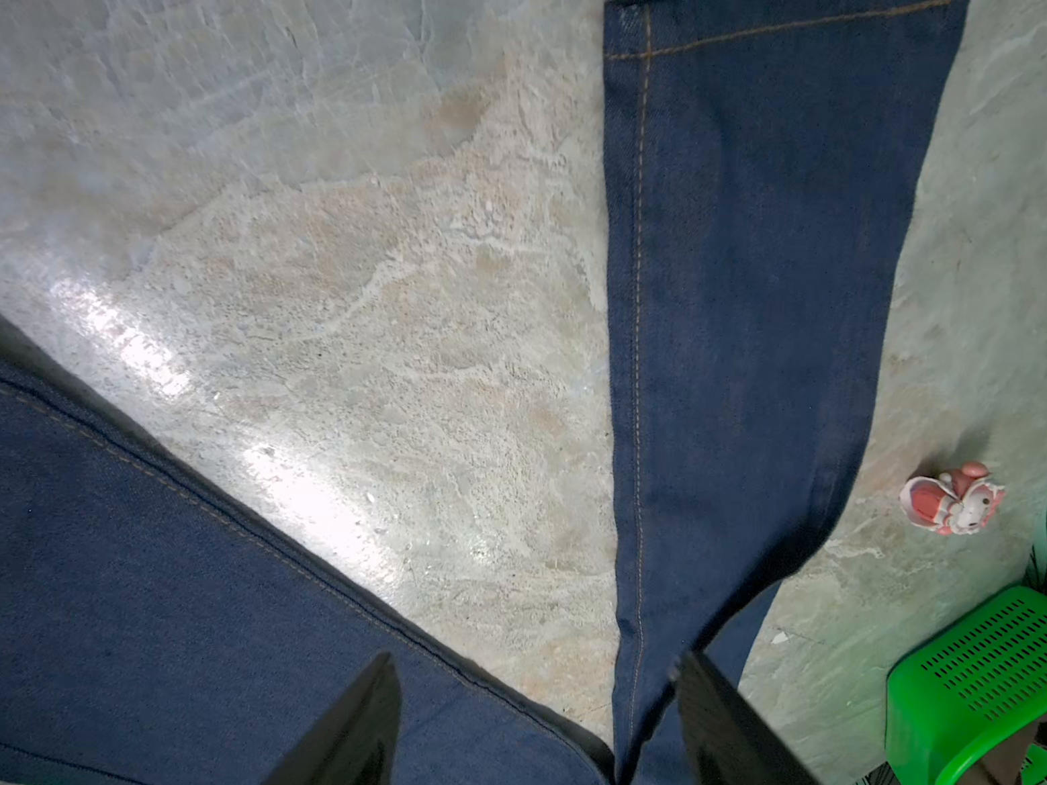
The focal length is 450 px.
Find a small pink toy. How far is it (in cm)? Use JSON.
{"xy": [948, 505], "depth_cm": 33.1}
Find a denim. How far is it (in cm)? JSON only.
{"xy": [774, 105], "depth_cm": 18.5}
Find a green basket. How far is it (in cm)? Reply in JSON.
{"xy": [1025, 650], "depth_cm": 47.3}
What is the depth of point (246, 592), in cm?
20.9
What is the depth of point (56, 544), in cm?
17.3
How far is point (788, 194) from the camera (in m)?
0.205
